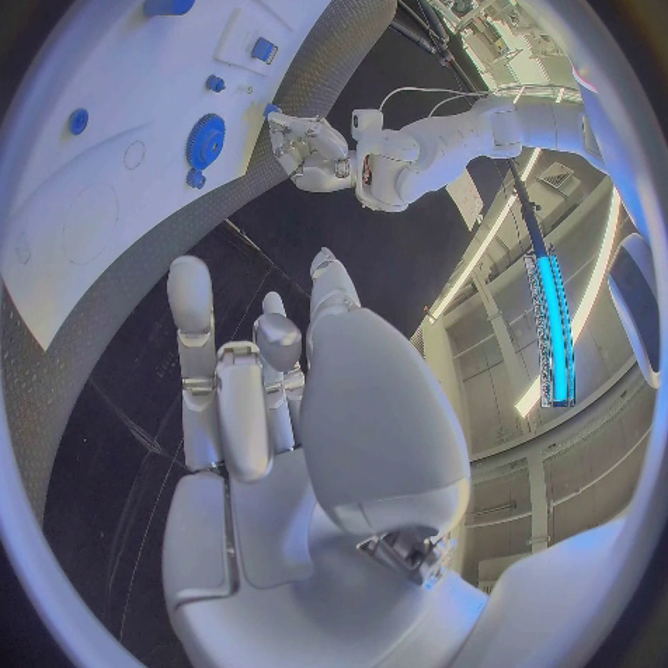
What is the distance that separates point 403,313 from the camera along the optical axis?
1219mm

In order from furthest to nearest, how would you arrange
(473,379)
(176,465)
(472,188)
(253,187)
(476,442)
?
(473,379) > (476,442) > (472,188) > (176,465) > (253,187)

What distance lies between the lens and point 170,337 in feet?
1.934

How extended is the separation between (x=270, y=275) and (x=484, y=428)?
9.797 ft

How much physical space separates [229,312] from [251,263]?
0.251m

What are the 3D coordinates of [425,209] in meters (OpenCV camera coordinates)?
(0.564, -0.605, 0.983)

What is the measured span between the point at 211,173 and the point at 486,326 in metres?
3.444

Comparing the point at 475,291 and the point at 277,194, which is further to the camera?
the point at 475,291

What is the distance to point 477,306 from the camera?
2577mm

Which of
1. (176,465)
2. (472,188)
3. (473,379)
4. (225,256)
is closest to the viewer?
(176,465)

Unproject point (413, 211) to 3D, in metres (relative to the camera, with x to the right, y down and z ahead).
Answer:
(0.475, -0.583, 0.980)

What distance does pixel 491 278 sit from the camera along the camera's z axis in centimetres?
255.2

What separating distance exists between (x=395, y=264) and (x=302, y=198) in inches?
24.40

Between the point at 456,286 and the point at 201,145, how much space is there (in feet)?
9.199

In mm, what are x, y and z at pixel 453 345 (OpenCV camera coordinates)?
(2074, 164, 2893)

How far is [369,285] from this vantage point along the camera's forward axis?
112.3 cm

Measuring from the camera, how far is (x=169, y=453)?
0.474 meters

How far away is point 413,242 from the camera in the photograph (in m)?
1.052

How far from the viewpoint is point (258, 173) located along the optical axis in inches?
14.88

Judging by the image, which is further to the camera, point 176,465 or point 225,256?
point 225,256

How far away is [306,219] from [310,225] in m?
0.034

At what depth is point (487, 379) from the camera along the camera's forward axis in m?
2.294
